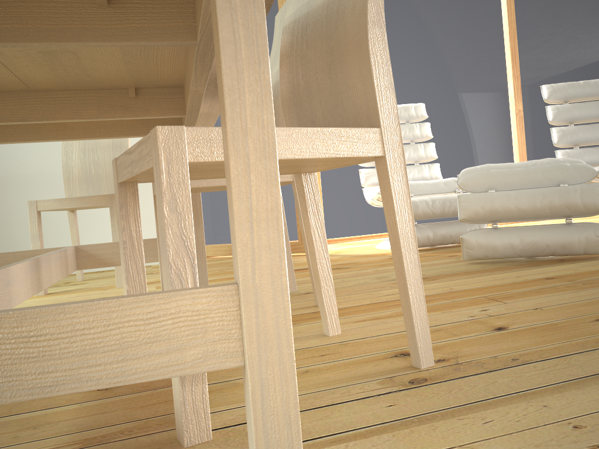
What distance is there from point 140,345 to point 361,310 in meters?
1.00

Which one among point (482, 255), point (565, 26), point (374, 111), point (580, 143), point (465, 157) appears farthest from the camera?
point (565, 26)

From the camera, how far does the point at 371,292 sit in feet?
5.75

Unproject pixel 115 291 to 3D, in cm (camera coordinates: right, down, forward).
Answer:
(-82, 37, 230)

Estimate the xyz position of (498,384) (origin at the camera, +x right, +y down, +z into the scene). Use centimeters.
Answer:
(32, 28, 83)

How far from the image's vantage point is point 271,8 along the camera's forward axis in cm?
322

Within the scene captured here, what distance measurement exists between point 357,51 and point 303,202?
394mm

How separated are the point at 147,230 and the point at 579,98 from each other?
9.70ft

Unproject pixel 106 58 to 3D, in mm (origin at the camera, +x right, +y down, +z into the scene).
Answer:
(-482, -376, 1296)

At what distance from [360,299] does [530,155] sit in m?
3.44

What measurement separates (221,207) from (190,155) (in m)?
2.77

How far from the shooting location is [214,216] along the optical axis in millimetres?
3502

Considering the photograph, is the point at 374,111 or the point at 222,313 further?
the point at 374,111

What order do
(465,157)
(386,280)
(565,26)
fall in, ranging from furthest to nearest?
(565,26), (465,157), (386,280)

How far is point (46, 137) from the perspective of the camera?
190 cm

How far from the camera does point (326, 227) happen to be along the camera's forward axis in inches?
155

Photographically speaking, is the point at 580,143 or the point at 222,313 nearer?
the point at 222,313

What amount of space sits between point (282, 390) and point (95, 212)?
9.96 ft

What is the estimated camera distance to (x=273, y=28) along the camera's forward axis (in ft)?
10.6

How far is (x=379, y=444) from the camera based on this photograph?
0.67m

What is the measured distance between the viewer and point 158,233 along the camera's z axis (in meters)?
1.76

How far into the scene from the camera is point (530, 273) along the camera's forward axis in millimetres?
1856
